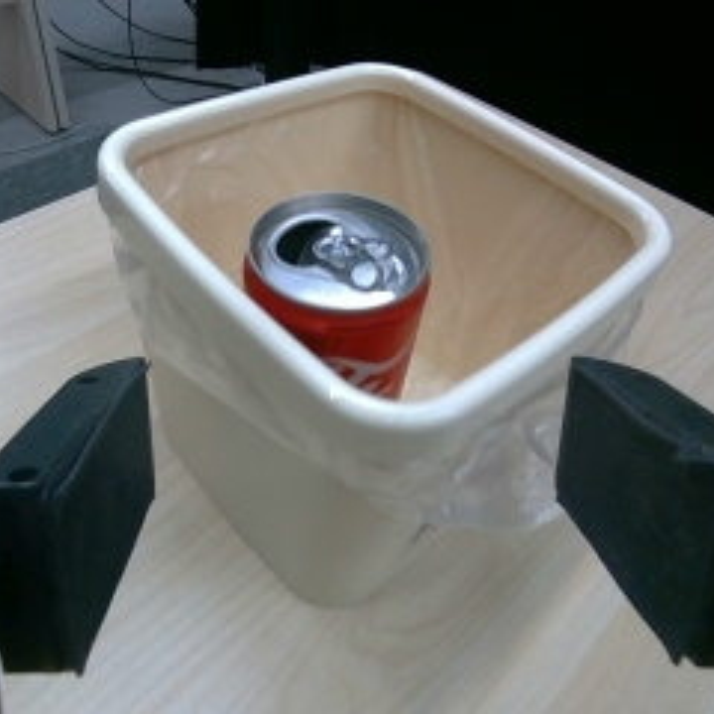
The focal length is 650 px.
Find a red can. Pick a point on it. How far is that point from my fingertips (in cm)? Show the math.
Where the fingertips would meet: at (364, 400), depth ~ 11.4 cm
Red can: at (337, 298), depth ~ 17.9 cm
Forward = object depth - fingertip depth = 17.9 - 11.4 = 6.5 cm
Right of the fingertips ~ -0.2 cm
Down from the fingertips ~ -2.4 cm
Distance = sqrt(forward**2 + right**2 + down**2) = sqrt(6.5**2 + (-0.2)**2 + (-2.4)**2) = 6.9 cm
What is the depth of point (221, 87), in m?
1.89
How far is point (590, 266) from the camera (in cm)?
25.6
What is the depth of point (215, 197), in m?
0.27
